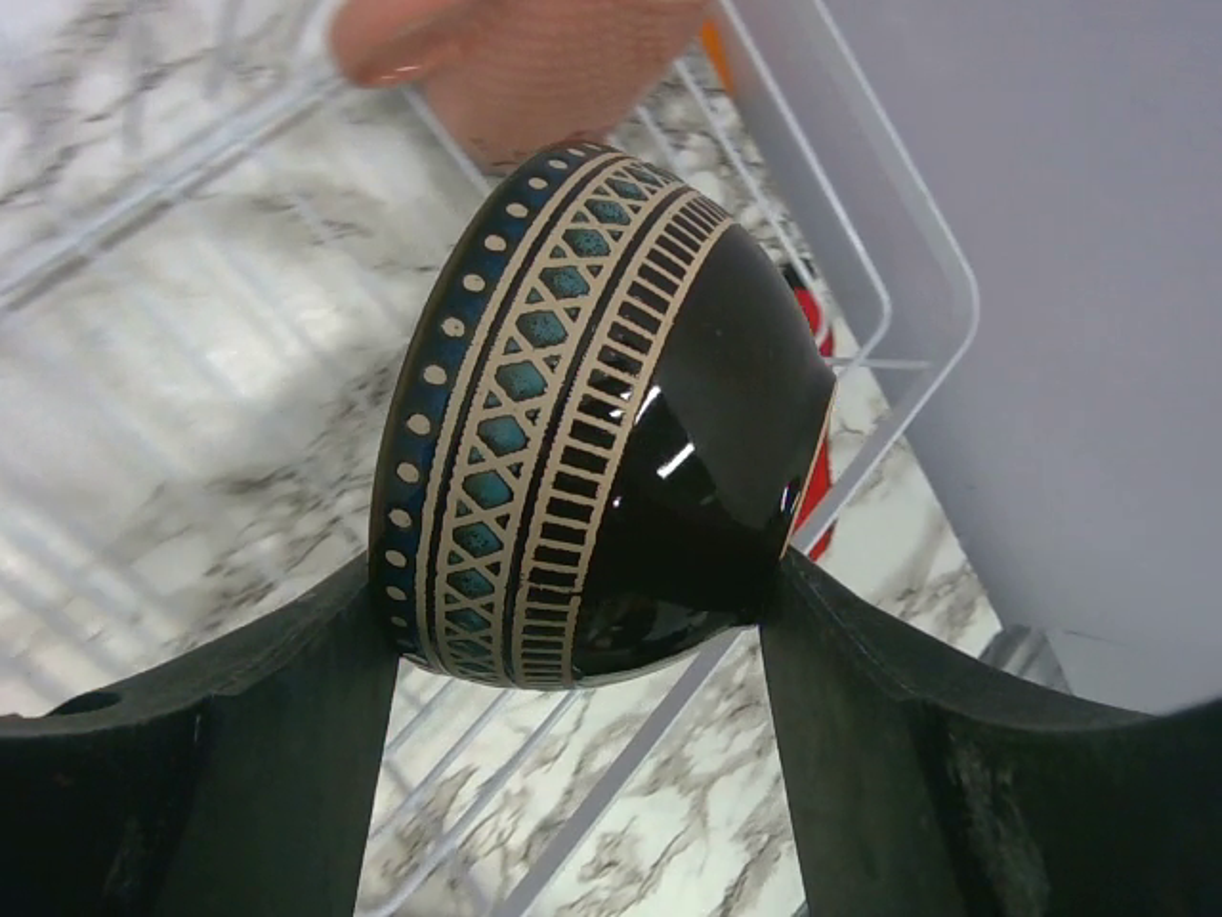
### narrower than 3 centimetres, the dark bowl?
No

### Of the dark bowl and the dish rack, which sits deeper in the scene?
dish rack

